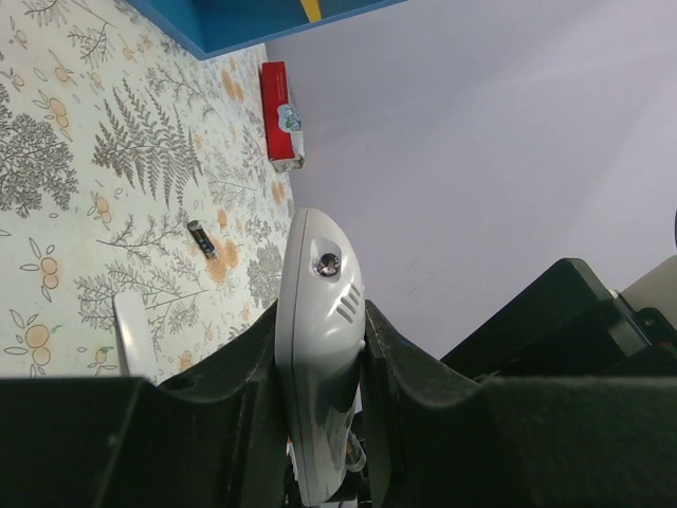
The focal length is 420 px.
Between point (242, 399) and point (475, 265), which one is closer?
point (242, 399)

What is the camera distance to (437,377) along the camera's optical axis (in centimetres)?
7.8

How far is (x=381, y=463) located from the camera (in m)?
0.075

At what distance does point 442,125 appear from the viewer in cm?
77.7

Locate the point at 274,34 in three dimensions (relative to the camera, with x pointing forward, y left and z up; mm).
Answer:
(436, 59, 236)

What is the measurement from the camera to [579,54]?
73.0 cm

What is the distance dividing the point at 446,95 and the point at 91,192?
69.1cm

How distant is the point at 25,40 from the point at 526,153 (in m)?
0.743

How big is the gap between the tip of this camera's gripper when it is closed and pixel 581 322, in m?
0.094

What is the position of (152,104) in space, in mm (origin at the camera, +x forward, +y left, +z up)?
(343, 148, 128)

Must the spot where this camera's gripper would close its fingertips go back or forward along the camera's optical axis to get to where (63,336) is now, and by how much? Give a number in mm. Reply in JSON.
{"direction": "forward", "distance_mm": 63}

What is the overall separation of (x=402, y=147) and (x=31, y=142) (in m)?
0.665

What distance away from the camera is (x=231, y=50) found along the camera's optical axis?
45.4cm

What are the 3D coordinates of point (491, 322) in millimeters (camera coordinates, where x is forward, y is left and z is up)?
(170, -66, -26)

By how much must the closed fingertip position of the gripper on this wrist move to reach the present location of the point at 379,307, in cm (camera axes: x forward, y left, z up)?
(65.1, -9.6, -7.7)

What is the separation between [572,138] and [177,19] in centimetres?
67.2

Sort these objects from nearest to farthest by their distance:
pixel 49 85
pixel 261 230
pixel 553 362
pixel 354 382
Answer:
pixel 354 382, pixel 553 362, pixel 49 85, pixel 261 230

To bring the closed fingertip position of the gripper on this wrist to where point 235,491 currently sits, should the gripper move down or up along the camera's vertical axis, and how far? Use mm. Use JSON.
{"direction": "down", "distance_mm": 19}

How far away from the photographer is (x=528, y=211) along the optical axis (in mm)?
748

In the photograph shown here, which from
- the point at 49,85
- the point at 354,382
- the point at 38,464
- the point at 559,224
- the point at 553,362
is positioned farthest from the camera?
the point at 559,224

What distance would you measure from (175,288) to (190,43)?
0.852ft

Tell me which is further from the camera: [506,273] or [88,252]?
[506,273]

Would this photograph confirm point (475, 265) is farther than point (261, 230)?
Yes

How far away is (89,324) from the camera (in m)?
0.230

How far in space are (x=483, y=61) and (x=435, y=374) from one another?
827 millimetres

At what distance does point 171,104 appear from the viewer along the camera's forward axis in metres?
0.375

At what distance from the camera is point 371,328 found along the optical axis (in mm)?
110
